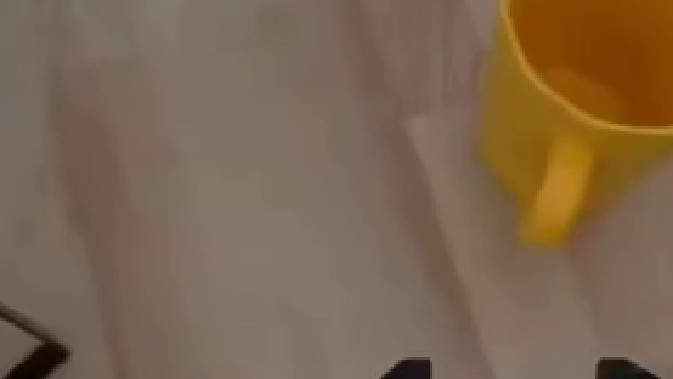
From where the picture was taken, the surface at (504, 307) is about 0.312 meters away.
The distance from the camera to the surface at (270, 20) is 0.364 meters.
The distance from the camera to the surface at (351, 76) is 0.353 meters.
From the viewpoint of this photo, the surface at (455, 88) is 0.352 meters away.
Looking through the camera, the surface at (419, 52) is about 0.359 meters away.
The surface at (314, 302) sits 0.313 meters from the camera.
